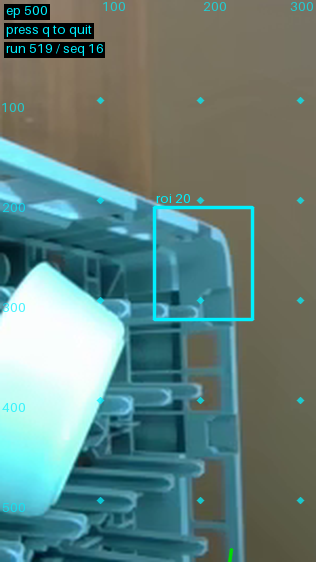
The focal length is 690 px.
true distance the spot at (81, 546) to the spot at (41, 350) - 23.6 centimetres
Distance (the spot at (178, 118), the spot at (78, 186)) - 34.0 centimetres
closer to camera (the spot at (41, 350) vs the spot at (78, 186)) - the spot at (41, 350)
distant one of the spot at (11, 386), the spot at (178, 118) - the spot at (178, 118)
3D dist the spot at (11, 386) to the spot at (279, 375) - 36.0 centimetres
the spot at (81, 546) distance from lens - 44.7 centimetres
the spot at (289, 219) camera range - 58.7 centimetres
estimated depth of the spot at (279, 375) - 57.9 centimetres
